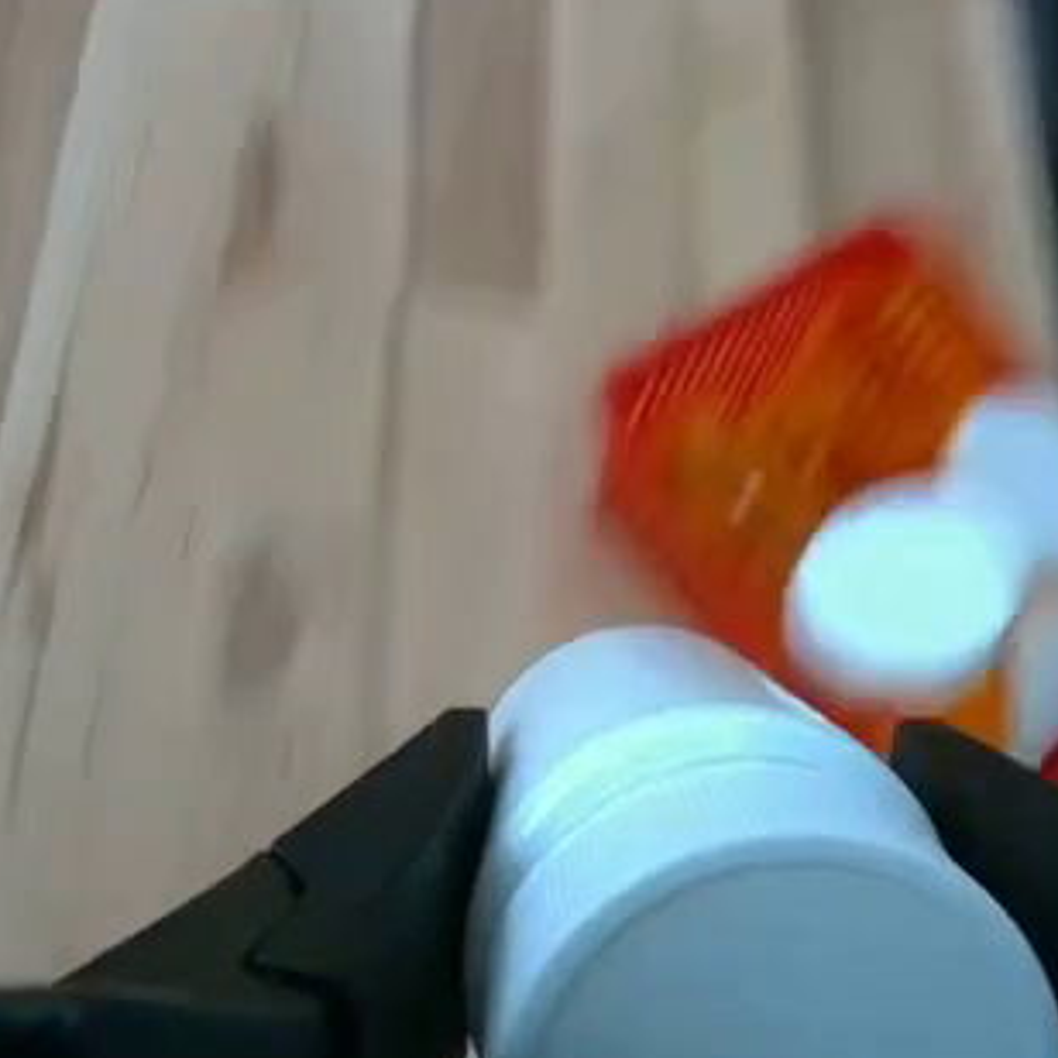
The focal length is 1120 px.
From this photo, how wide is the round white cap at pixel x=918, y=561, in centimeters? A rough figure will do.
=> 5 centimetres
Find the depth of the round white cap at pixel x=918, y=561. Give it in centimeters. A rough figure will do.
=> 22 centimetres
